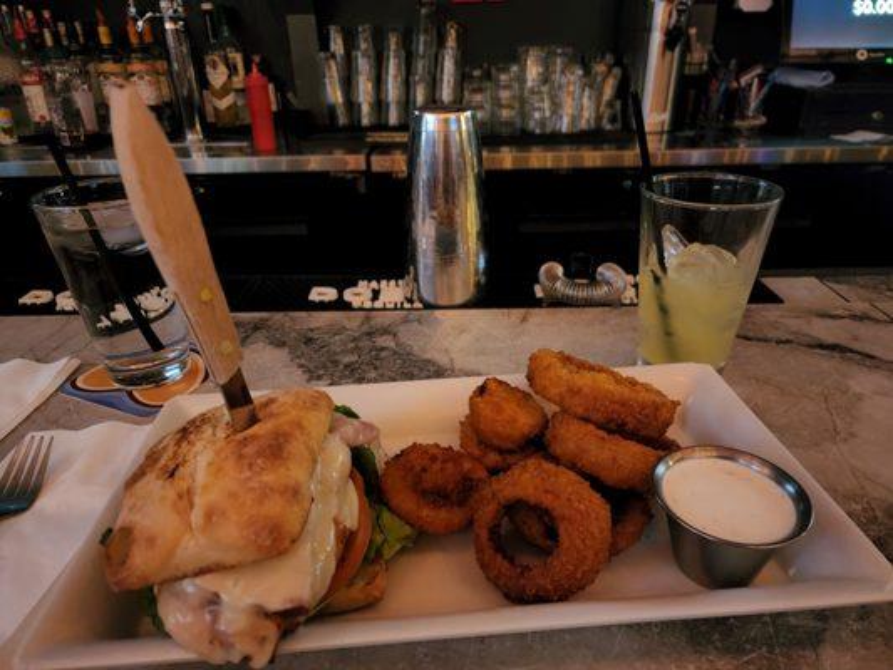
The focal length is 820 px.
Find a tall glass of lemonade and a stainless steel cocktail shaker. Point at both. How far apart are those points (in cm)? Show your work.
Tall glass of lemonade: pixel (699, 262), depth ≈ 55.1 cm
Stainless steel cocktail shaker: pixel (446, 206), depth ≈ 71.3 cm
Gap in the image plane ≈ 18.1 cm
Depth gap = 71.3 - 55.1 = 16.2 cm
Distance = sqrt(gap in the image plane^2 + depth gap^2) = sqrt(18.1^2 + 16.2^2) = 24.3 cm
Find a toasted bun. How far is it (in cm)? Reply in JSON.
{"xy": [220, 493], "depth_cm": 37.2}
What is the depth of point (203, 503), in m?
0.37
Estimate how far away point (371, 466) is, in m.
0.47
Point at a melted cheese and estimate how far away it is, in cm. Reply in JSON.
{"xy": [302, 555], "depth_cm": 37.5}
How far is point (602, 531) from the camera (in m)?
0.41
